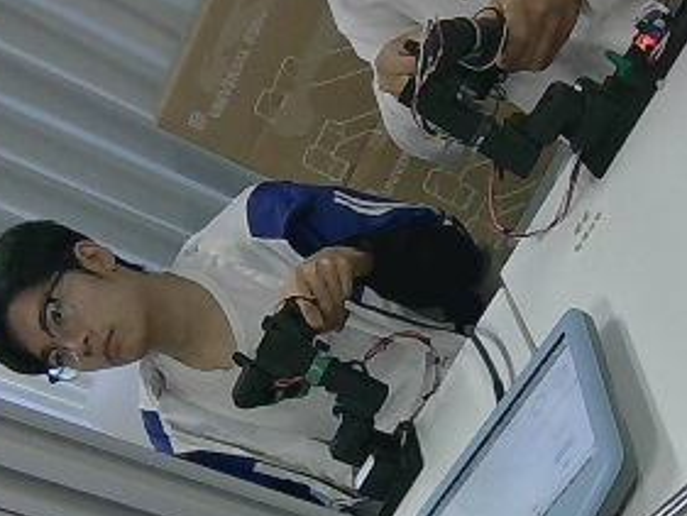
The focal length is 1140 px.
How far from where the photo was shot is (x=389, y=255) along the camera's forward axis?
1.490 meters

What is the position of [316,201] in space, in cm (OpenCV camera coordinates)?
(-3.6, -7.7, 162.3)

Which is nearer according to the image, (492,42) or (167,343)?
(492,42)

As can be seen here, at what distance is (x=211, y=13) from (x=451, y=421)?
1.898 meters

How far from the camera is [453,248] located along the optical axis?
1.496m

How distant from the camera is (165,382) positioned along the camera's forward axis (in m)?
1.613

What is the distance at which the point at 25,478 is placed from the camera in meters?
0.456

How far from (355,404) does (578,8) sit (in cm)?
49.6

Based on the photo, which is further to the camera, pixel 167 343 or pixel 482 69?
pixel 167 343

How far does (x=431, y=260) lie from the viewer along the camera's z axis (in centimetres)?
148.5

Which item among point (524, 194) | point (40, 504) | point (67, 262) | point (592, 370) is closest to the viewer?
point (40, 504)

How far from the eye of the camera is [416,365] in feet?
4.341

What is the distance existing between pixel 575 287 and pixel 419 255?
1.424ft

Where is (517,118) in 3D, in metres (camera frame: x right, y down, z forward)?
(0.172, -0.139, 1.136)

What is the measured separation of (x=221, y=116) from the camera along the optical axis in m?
2.959

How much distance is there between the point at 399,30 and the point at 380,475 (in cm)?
57.4

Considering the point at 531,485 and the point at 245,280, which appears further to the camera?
the point at 245,280

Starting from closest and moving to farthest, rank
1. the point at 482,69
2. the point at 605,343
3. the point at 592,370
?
1. the point at 592,370
2. the point at 605,343
3. the point at 482,69

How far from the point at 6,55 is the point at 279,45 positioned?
87.4cm

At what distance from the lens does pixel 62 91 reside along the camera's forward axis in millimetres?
3398

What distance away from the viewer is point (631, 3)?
1.254m

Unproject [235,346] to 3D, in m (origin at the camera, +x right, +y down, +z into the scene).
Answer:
(-0.148, 0.123, 1.619)

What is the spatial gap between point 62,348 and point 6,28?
199.4 centimetres
